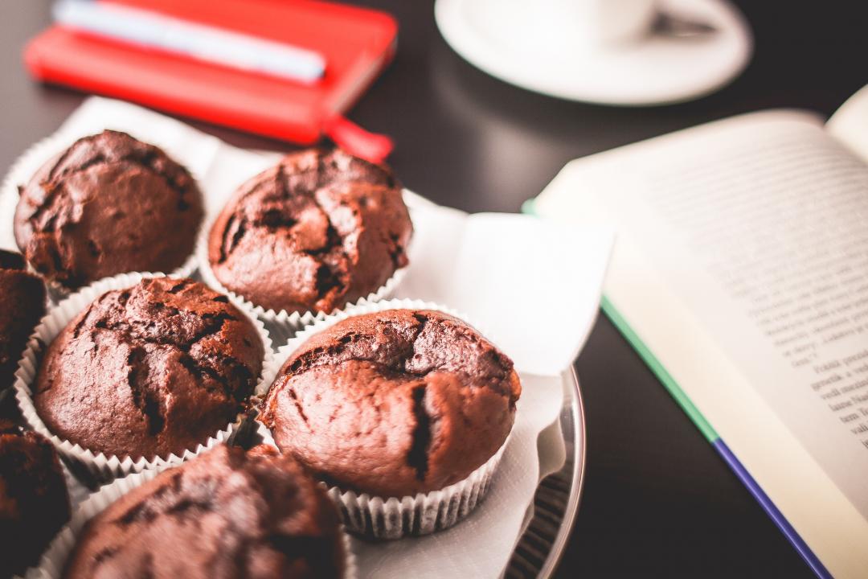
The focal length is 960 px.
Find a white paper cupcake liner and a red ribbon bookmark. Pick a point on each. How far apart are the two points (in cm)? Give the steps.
White paper cupcake liner: pixel (74, 449), depth ~ 26.7 cm
Red ribbon bookmark: pixel (358, 140), depth ~ 39.0 cm
Difference in the image plane ~ 12.6 cm
Depth difference = 39.0 - 26.7 = 12.3 cm
Total distance = sqrt(difference in the image plane**2 + depth difference**2) = sqrt(12.6**2 + 12.3**2) = 17.6 cm
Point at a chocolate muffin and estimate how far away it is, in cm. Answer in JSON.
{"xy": [393, 401], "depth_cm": 25.5}
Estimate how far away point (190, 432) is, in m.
0.269
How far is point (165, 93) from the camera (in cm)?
39.8
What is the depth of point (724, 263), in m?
0.341
